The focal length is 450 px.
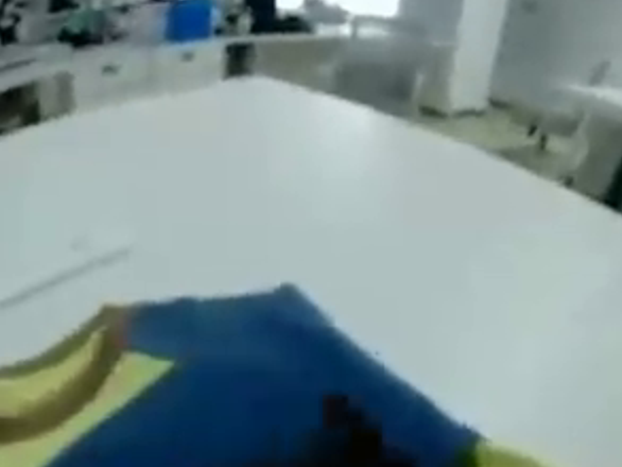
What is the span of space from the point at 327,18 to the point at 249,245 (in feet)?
15.37

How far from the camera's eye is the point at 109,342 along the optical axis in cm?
22.7

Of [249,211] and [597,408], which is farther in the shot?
[249,211]

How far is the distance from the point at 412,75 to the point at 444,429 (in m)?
2.53

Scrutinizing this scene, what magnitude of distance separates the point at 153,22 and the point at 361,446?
105.18 inches

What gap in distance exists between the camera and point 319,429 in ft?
0.57

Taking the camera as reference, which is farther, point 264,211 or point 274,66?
point 274,66

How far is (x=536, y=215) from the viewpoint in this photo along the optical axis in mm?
394

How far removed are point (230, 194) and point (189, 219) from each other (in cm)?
5.5

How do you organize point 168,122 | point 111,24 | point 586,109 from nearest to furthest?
point 168,122
point 586,109
point 111,24

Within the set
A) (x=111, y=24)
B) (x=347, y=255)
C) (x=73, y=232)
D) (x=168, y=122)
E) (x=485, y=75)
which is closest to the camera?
(x=347, y=255)

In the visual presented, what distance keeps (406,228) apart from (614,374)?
7.65 inches

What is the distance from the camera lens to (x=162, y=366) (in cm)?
21.2

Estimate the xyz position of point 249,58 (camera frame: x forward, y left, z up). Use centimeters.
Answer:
(325.7, 52.7, 133.1)

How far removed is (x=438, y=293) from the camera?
0.902ft

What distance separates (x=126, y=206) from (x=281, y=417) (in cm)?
27.8

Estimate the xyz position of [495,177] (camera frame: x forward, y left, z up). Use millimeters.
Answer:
(478, -204, 69)

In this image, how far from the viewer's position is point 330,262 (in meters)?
0.31

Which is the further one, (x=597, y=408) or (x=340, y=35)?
(x=340, y=35)

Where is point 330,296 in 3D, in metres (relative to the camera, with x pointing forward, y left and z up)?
(0.272, -0.011, -0.038)

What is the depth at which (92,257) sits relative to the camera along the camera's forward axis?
0.31 metres

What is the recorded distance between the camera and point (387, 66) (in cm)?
250.2

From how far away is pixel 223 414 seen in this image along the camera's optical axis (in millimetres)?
184
